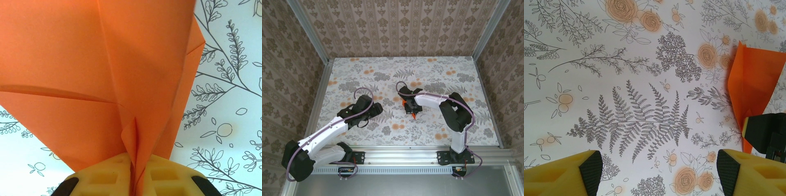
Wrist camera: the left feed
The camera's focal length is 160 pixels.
The paper plane seen at 122,61 and pixel 20,26 are 4.8 centimetres apart.
From the lens, the paper plane seen at 122,61 is about 7.6 centimetres away.
Pixel 187,121 has a depth from the camera of 8.9 centimetres.
The photo places pixel 91,132 at a depth of 8.6 centimetres.
Judging by eye, pixel 231,162 is 9.8 centimetres from the camera.
The camera's distance to pixel 242,104 comes out to 8.8 centimetres.
The Euclidean distance from pixel 91,132 to pixel 231,162 measures 8.7 centimetres.
